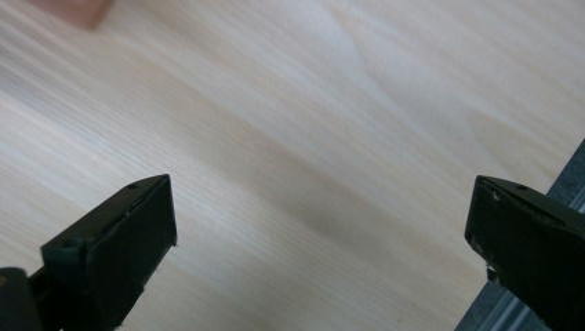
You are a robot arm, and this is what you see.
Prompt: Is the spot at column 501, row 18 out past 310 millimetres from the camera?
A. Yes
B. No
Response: B

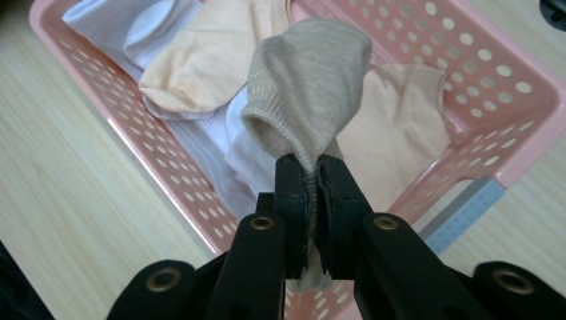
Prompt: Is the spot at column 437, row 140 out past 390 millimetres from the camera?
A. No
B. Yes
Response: A

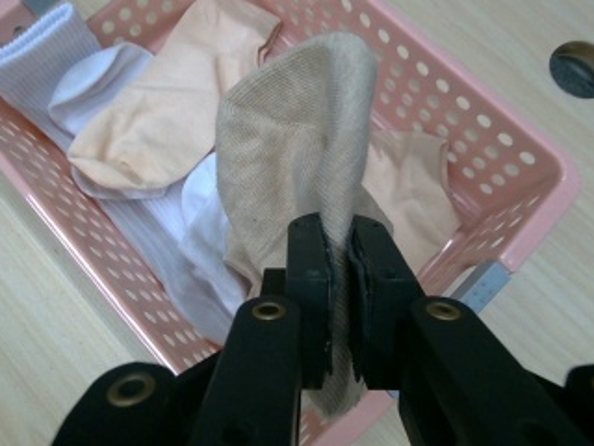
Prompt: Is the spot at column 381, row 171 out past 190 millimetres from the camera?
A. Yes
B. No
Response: A

